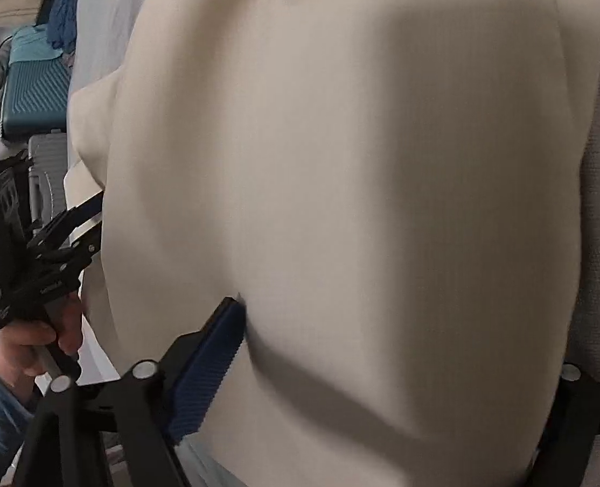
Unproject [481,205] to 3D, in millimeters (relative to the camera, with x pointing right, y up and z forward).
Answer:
(34, 7, 57)

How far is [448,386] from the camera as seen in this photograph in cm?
6.2

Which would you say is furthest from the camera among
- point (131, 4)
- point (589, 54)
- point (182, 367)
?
point (131, 4)

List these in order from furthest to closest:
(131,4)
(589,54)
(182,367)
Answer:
(131,4)
(182,367)
(589,54)

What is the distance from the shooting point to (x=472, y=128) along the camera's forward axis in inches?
2.22

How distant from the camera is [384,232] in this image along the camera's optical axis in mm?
69

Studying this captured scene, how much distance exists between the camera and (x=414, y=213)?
0.065 meters

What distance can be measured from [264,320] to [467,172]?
7.6cm

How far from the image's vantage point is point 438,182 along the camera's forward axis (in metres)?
0.061

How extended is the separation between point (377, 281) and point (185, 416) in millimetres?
59

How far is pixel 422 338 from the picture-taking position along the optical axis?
0.212 ft

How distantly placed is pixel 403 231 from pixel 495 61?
41 millimetres

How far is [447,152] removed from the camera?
60 millimetres

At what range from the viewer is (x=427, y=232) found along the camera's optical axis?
0.207 ft

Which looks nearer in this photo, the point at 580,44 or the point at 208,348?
the point at 580,44

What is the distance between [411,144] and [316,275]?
40mm

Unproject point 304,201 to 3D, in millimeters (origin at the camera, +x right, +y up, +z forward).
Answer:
(1, 11, 88)

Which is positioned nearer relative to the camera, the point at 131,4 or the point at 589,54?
the point at 589,54

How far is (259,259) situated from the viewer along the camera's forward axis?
0.347 feet

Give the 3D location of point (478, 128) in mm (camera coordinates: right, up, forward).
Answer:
(34, 22, 56)

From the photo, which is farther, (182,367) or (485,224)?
(182,367)
